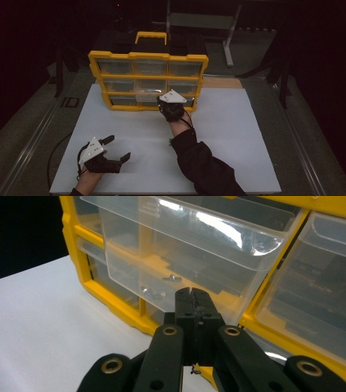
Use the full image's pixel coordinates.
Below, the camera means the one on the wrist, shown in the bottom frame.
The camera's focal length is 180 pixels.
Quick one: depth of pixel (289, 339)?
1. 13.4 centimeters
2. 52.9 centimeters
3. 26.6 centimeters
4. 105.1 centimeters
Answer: 1.
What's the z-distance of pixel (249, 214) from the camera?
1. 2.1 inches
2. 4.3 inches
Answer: 2.
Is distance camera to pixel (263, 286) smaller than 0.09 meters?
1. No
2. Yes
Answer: 1.
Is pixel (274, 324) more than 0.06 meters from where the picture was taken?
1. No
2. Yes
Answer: 2.
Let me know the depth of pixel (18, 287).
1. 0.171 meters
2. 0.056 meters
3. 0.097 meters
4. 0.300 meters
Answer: 4.
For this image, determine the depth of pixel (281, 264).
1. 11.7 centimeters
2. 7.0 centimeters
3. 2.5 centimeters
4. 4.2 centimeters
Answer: 1.
